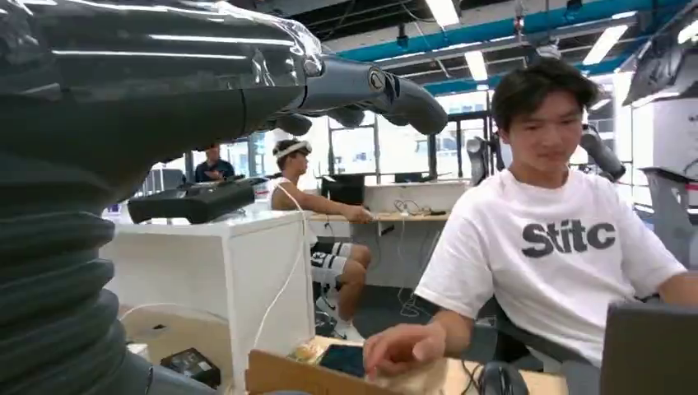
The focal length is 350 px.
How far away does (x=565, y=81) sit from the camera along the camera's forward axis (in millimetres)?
598

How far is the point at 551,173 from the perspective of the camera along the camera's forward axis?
0.665 meters

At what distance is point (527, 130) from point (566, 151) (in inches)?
3.15

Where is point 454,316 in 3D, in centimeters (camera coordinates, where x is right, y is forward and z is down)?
(18.5, 65.4, 21.8)

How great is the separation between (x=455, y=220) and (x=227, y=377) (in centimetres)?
49.0

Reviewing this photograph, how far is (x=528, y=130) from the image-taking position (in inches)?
25.13

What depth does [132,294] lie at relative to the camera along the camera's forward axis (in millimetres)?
748

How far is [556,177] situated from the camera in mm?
670

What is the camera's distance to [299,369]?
0.996 ft

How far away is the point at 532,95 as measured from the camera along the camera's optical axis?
24.05 inches

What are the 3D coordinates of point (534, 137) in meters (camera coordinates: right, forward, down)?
(0.323, 0.632, -0.113)

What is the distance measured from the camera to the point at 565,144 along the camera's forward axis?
0.623 meters

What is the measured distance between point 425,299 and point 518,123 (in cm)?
37.4

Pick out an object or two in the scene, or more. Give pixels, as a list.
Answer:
- seated person (560, 248)
